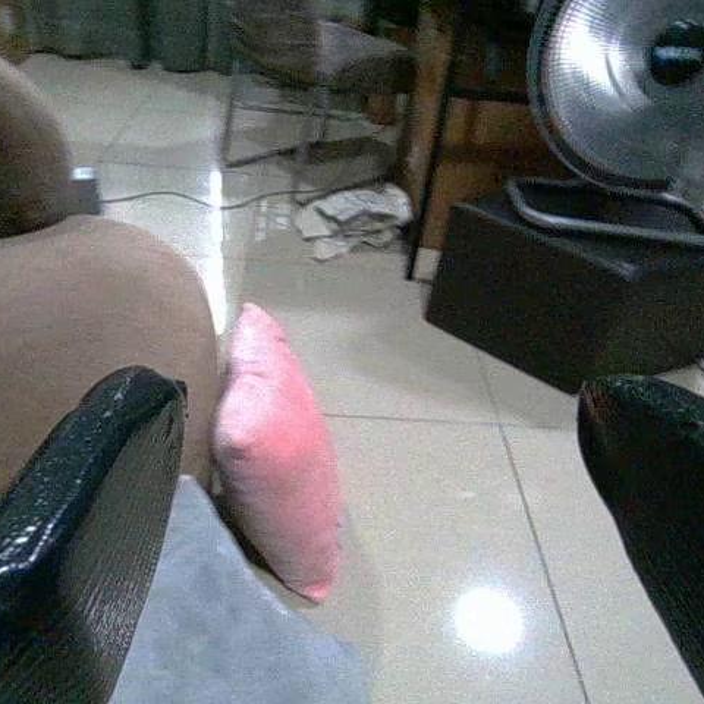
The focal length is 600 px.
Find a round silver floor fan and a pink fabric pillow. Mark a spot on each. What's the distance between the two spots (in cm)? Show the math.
Round silver floor fan: pixel (646, 87), depth ≈ 99.6 cm
Pink fabric pillow: pixel (273, 448), depth ≈ 65.8 cm
Difference across the image ≈ 80.5 cm
Depth difference = 99.6 - 65.8 = 33.8 cm
Total distance = √(difference across the image² + depth difference²) = √(80.5² + 33.8²) = 87.3 cm
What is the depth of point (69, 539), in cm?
6.1
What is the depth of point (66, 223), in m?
0.867
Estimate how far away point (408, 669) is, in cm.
79.2
